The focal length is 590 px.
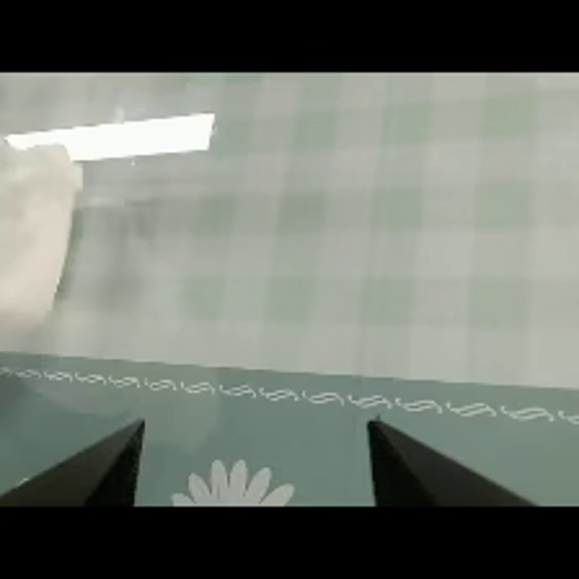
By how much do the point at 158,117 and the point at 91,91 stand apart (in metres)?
0.09

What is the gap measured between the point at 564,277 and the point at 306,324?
18.2cm

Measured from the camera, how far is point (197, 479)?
0.46m

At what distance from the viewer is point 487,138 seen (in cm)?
44.4

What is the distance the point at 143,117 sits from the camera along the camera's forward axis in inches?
22.08

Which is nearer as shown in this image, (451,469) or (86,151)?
(451,469)

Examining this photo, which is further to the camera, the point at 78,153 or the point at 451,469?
the point at 78,153

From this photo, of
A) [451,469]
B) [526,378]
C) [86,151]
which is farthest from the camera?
[86,151]

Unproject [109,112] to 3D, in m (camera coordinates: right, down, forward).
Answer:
(-0.138, -0.205, 0.580)

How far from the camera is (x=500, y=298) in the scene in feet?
1.36

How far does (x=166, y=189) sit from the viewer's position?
0.54 meters

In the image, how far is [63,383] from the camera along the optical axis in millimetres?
524

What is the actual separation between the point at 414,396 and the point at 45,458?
31.1cm

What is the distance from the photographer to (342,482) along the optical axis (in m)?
0.42

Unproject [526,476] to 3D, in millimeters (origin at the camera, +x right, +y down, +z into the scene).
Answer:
(176, 99, 380)

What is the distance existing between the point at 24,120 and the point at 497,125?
464mm

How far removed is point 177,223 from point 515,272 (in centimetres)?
27.8

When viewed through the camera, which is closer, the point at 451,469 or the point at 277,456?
the point at 451,469

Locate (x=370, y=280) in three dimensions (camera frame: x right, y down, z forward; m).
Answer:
(0.091, -0.031, 0.450)

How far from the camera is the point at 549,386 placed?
1.277 ft

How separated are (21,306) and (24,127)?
0.648 ft

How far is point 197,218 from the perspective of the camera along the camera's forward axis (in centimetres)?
51.7

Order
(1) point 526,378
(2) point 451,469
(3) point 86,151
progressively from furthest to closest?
1. (3) point 86,151
2. (1) point 526,378
3. (2) point 451,469
